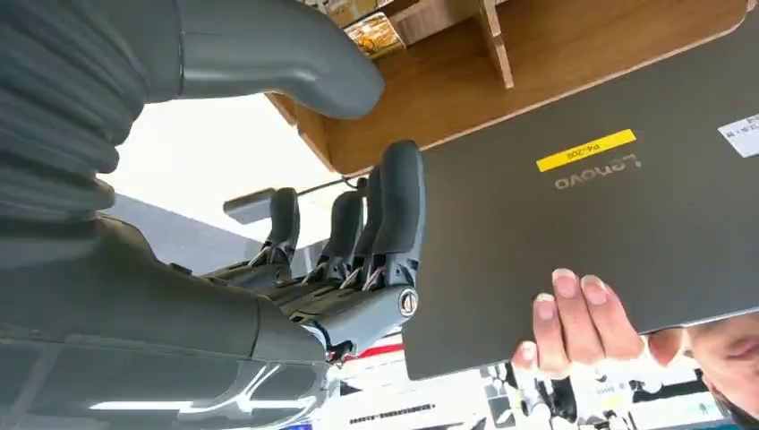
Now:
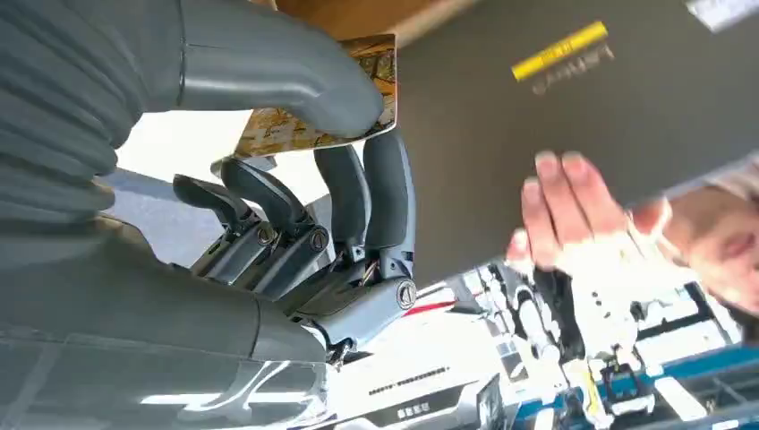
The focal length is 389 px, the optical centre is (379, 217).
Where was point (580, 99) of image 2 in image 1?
[602, 204]
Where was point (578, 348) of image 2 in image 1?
[570, 408]
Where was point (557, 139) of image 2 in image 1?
[575, 242]
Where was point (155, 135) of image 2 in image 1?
[175, 170]
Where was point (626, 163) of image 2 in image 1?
[645, 282]
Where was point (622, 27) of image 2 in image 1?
[651, 136]
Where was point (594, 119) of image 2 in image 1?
[615, 228]
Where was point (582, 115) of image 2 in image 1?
[603, 221]
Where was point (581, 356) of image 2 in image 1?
[572, 419]
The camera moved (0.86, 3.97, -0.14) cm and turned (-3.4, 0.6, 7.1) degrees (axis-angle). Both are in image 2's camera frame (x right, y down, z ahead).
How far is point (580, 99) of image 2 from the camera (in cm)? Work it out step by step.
In image 1: (602, 204)
Lens distortion: small
Without the rotation = (602, 204) rotated by (3.4, -0.6, -7.1) degrees = (593, 154)
Shift in y = 154 - 99 = 55 px
Pixels from centre = 154 - 217 = -63 px
Depth = (focal length * move down - pixels from centre * move ahead) / shift = (389 * 3.97 - (-63) * (-0.14)) / 55 = (1544.33 - 8.82) / 55 = 1535.51 / 55 = 27.9 cm
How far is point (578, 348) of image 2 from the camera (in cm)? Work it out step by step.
In image 1: (570, 408)
Lens distortion: small
Without the rotation = (570, 408) rotated by (3.4, -0.6, -7.1) degrees = (580, 356)
Shift in y = 356 - 348 = 8 px, too small to triangulate
Depth by eye ~ 175.8 cm
